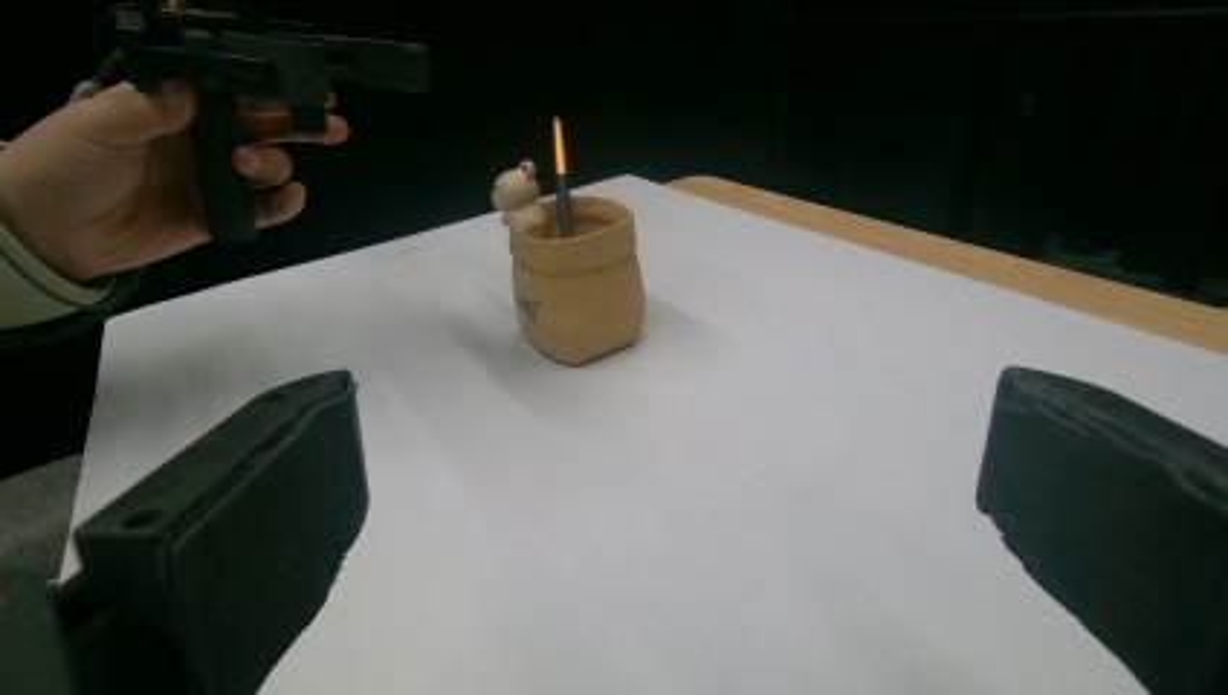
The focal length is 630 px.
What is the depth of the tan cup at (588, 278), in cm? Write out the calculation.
Real size ≈ 7.2 cm
Edge pixels: (513, 289), (640, 271)
Size in pixels = √((640 − 513)² + (289 − 271)²) = 128 px
Distance from the camera = focal length × real size / size in pixels = 630 × 7.2 / 128 = 35.4 cm
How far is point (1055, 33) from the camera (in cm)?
99.7
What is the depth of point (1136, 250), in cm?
149.1
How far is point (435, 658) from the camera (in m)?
0.208
